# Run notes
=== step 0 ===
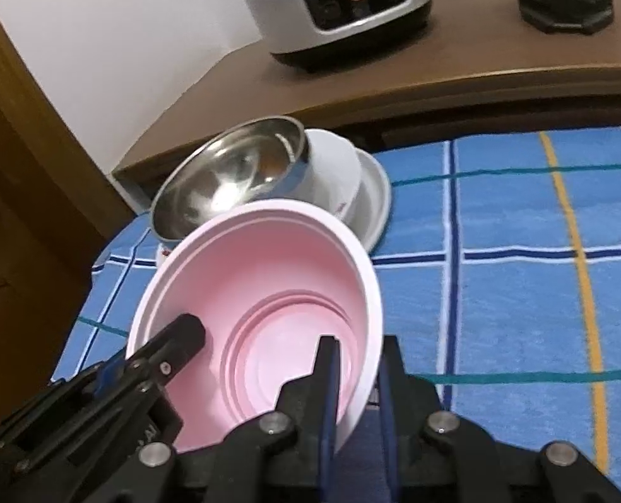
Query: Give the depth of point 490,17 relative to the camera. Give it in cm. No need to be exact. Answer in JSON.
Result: {"result_cm": 37}
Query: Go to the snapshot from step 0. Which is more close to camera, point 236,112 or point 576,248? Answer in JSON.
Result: {"result": "point 576,248"}
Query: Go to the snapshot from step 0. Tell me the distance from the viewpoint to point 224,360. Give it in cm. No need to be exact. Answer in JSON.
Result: {"result_cm": 18}
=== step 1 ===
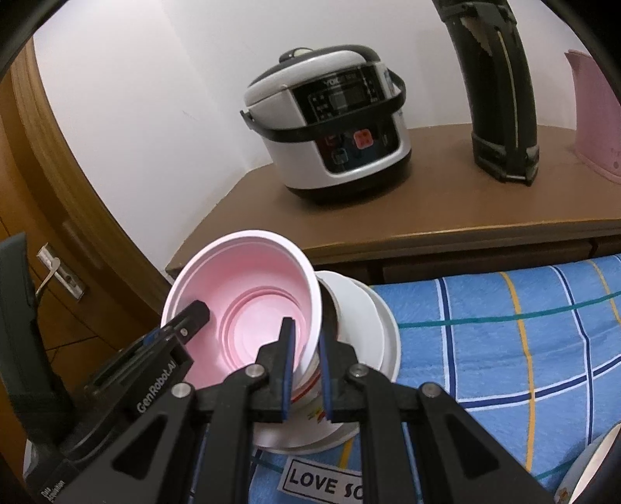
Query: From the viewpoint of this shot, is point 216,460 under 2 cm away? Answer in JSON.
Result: {"result": false}
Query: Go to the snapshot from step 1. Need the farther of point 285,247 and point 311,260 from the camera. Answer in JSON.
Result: {"result": "point 311,260"}
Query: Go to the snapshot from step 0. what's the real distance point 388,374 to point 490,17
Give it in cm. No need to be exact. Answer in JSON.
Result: {"result_cm": 46}
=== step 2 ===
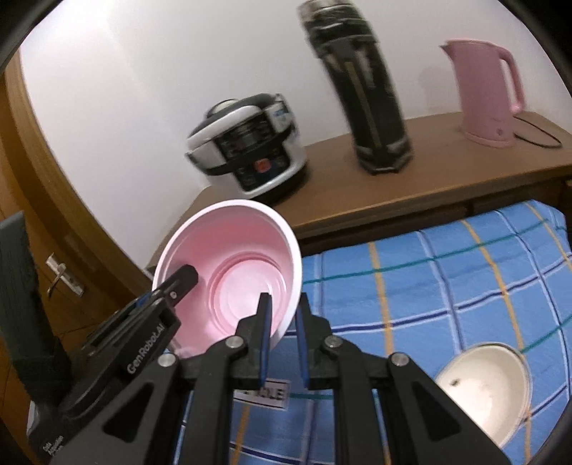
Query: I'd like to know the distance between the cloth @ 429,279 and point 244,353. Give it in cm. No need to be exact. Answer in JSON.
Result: {"result_cm": 24}
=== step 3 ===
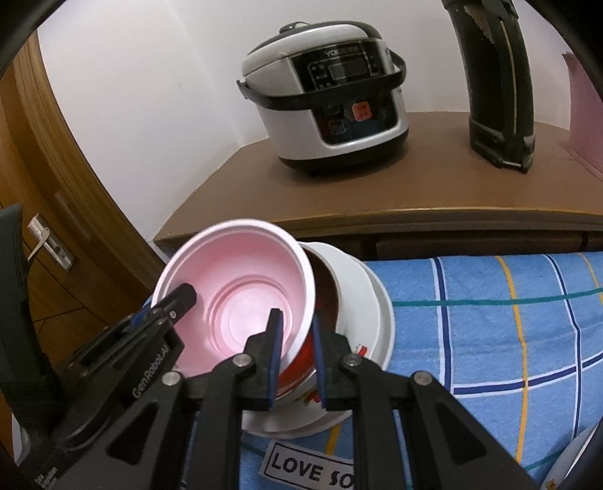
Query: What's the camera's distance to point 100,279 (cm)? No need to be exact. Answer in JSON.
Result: {"result_cm": 42}
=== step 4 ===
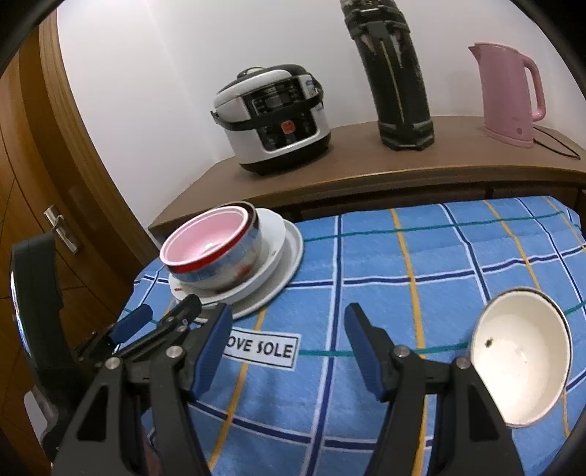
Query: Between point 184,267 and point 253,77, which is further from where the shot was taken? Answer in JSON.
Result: {"result": "point 253,77"}
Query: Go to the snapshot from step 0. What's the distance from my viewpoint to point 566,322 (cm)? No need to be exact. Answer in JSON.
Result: {"result_cm": 17}
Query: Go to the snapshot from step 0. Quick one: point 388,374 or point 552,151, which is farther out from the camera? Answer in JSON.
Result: {"result": "point 552,151"}
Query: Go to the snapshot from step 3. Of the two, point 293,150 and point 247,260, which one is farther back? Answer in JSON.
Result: {"result": "point 293,150"}
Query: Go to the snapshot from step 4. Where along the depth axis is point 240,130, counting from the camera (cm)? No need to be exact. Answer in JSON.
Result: {"result_cm": 35}
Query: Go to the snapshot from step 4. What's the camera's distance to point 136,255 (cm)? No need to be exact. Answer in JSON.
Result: {"result_cm": 44}
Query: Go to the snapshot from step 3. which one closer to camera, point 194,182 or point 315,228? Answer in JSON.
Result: {"result": "point 315,228"}
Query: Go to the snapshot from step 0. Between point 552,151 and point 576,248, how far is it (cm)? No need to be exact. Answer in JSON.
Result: {"result_cm": 10}
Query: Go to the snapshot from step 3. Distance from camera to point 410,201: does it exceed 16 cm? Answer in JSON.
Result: {"result": true}
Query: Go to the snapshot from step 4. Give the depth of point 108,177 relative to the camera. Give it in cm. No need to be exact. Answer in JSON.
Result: {"result_cm": 37}
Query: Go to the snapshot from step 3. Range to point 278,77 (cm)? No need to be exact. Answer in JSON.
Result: {"result_cm": 20}
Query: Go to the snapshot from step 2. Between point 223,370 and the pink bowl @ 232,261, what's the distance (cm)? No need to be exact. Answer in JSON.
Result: {"result_cm": 12}
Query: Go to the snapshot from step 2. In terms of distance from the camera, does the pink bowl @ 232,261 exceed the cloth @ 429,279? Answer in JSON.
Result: {"result": false}
